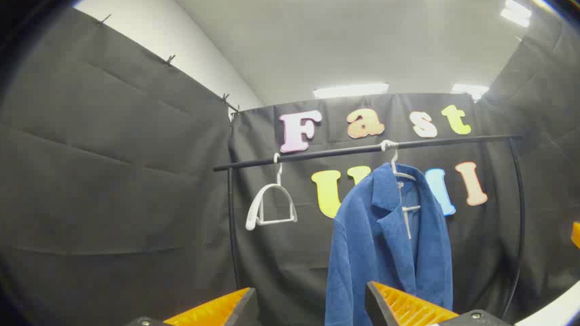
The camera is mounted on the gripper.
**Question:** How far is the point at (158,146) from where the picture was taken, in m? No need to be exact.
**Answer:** 0.93

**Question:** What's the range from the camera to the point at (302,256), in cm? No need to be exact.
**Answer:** 97

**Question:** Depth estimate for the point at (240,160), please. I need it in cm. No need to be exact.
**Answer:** 138

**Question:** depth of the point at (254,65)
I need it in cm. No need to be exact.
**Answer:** 264

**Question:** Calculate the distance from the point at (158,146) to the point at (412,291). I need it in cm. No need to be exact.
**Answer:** 118

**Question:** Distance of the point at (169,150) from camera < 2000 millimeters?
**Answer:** yes

